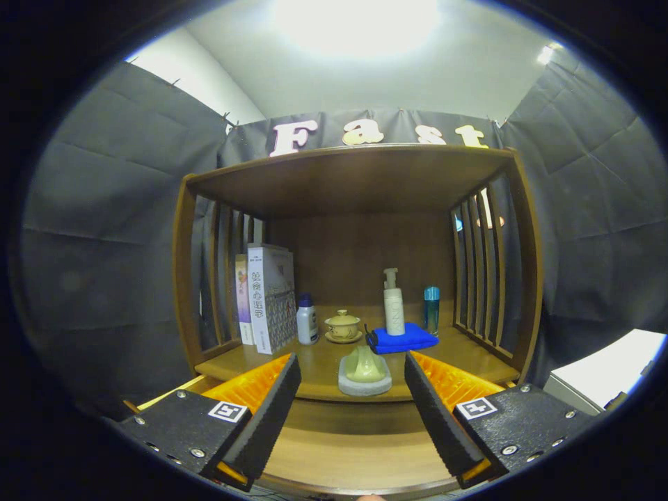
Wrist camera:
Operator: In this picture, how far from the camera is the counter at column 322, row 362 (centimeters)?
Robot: Roughly 37.3 cm from the viewpoint.
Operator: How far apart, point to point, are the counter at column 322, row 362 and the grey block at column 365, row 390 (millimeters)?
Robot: Around 148 mm.
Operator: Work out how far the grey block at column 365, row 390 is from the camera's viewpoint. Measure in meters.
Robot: The depth is 0.242 m.
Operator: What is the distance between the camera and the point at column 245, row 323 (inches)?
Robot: About 18.0 in.
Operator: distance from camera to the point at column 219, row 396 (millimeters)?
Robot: 79 mm from the camera.
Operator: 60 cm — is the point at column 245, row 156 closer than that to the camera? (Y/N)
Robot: N
